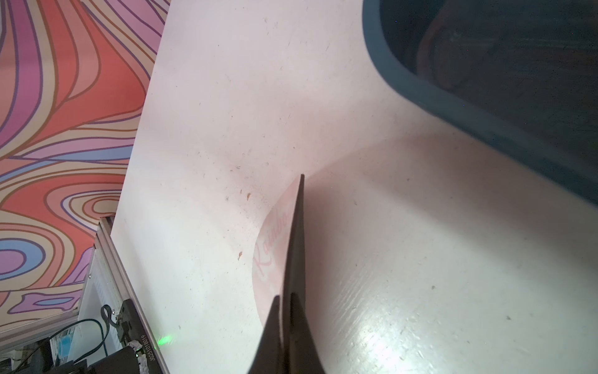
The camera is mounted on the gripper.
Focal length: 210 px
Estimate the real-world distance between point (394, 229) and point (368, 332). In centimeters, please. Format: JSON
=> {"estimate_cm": 7.6}
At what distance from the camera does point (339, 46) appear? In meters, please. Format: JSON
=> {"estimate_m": 0.180}
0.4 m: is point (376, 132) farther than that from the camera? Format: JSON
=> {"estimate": false}
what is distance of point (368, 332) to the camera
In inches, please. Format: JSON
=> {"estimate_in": 6.3}
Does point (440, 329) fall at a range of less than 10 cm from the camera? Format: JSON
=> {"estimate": false}
